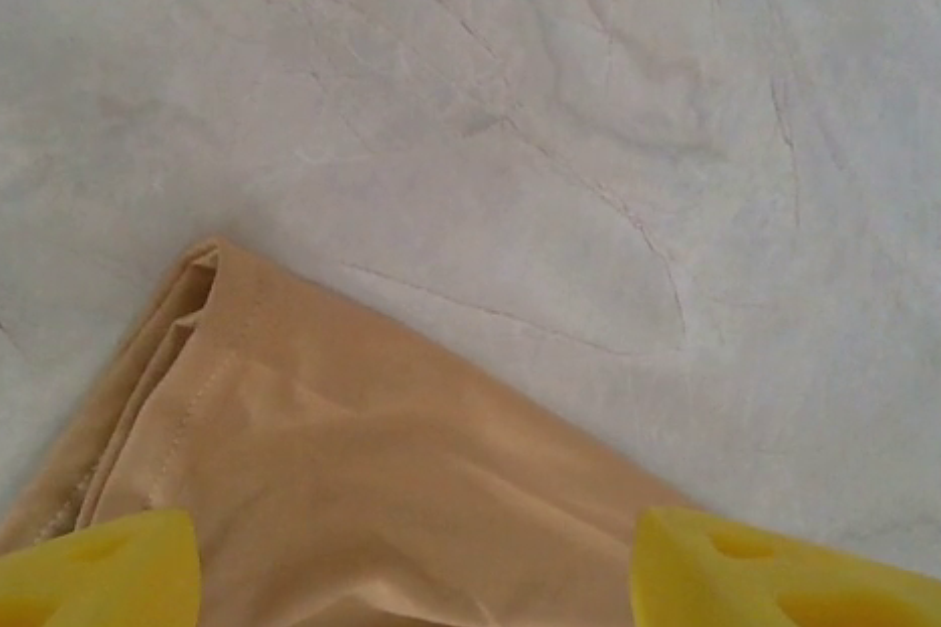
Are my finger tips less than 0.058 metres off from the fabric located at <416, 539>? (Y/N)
N
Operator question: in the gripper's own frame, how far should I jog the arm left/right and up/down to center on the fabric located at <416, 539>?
0.002 metres right; 0.099 metres down
